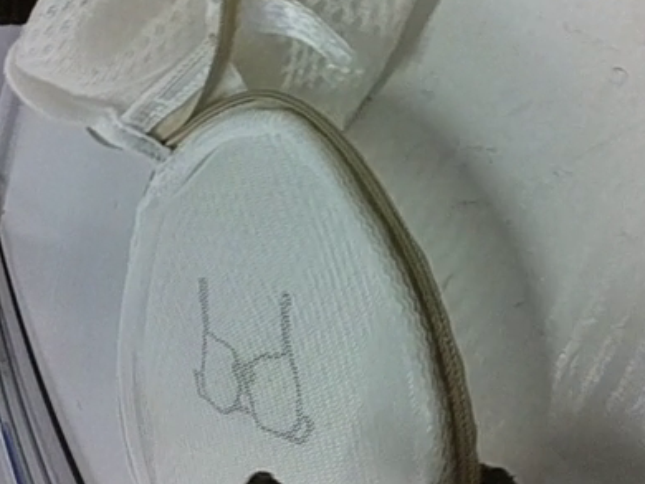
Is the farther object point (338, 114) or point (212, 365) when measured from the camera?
point (212, 365)

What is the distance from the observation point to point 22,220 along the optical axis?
0.396m

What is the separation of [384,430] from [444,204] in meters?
0.049

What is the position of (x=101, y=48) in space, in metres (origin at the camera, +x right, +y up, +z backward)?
(-0.061, 0.052, -0.142)

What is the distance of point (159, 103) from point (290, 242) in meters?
0.057

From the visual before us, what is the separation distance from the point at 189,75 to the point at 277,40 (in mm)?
27

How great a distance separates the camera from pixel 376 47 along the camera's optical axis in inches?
5.13

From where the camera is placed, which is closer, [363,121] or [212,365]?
[363,121]

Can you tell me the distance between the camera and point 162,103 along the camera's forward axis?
0.153 meters

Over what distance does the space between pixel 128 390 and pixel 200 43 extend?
134 millimetres

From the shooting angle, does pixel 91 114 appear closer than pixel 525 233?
No

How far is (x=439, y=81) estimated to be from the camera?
4.91 inches

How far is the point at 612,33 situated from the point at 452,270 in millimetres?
59

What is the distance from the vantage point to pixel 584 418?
0.092 metres

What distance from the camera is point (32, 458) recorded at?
0.291 m

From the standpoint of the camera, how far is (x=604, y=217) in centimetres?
9.3

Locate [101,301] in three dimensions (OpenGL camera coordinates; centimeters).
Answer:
(-10.3, -2.8, -25.2)

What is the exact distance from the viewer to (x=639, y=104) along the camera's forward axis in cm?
9.0

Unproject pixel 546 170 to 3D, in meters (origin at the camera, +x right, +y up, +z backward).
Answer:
(0.043, 0.014, -0.103)

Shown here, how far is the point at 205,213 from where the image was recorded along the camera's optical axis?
0.166 m

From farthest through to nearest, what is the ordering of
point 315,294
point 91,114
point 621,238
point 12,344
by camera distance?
point 12,344, point 91,114, point 315,294, point 621,238

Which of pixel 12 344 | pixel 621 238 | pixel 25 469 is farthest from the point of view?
pixel 12 344
